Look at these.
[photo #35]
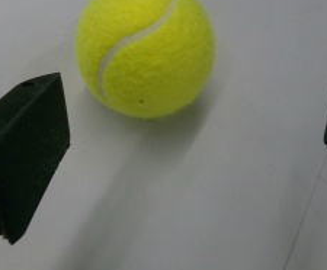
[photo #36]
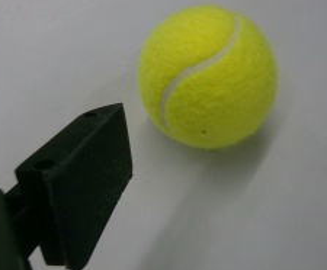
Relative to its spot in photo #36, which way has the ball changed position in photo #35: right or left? Left
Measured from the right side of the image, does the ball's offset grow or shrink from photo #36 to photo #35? Grow
